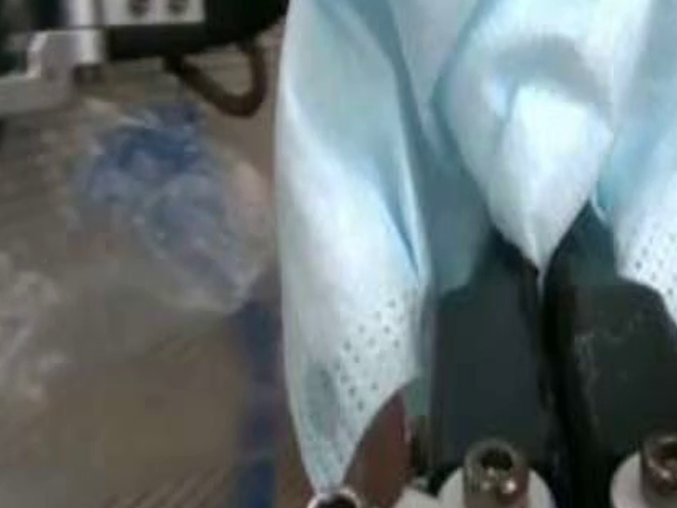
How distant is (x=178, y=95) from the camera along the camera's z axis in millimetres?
229

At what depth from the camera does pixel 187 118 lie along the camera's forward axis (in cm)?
23.2

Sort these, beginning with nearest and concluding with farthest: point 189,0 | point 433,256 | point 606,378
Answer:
point 606,378 < point 433,256 < point 189,0

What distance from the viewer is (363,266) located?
0.13m

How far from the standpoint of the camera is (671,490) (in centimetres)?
8.4

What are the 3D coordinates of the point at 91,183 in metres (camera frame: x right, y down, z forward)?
(-0.062, -0.014, 0.214)

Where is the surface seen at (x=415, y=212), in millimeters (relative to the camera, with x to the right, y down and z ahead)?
(13, -5, 129)

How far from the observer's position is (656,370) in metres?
0.10

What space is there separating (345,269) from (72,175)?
0.11 metres

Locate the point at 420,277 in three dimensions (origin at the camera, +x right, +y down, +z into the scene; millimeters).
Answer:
(14, 3, 127)

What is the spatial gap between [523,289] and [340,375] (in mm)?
30

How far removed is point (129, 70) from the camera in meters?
0.22

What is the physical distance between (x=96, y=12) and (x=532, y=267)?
0.411ft

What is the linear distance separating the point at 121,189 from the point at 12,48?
0.04 m

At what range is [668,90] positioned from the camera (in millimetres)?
124

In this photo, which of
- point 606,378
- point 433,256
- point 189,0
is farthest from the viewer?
point 189,0

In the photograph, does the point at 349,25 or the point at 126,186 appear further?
the point at 126,186

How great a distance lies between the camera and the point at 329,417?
0.13m

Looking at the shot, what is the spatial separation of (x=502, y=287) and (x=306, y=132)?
0.04m

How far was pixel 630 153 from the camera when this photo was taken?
0.12 meters

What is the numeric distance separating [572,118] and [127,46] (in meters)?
0.13
